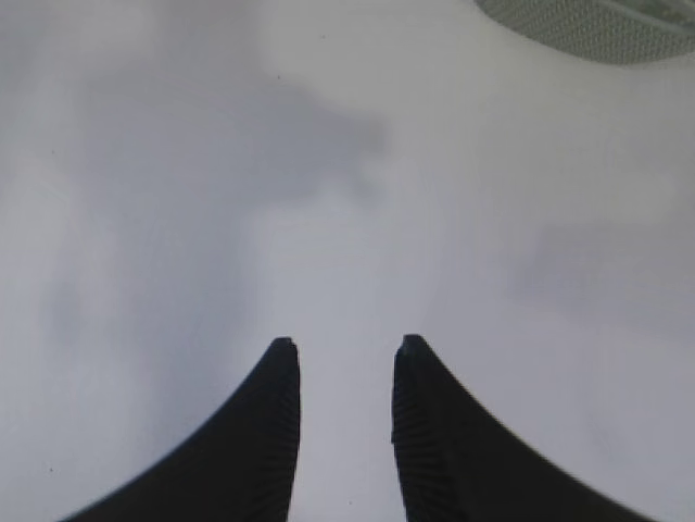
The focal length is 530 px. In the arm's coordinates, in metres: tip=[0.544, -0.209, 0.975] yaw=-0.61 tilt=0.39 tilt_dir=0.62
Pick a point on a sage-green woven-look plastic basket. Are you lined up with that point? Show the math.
Sage-green woven-look plastic basket: pixel (619, 32)
Spot straight below the gripper: (294, 266)
Offset right in the image ≈ 0.168 m
Offset up in the image ≈ 0.123 m
Image right, in the arm's axes = (cos(yaw), sin(yaw)) = (cos(-0.61), sin(-0.61)) = (0.820, -0.573)
Image up, in the arm's axes = (-sin(yaw), cos(yaw)) = (0.573, 0.820)
Move = offset right * image right + offset up * image up = 0.168 * (0.820, -0.573) + 0.123 * (0.573, 0.820) = (0.208, 0.005) m
Goal = tip + move = (0.544, -0.209) + (0.208, 0.005) = (0.752, -0.204) m
Distance to move = sqrt(0.208^2 + 0.005^2) = 0.208 m
Lined up (within 0.02 m)? 0.208 >= 0.02, so no
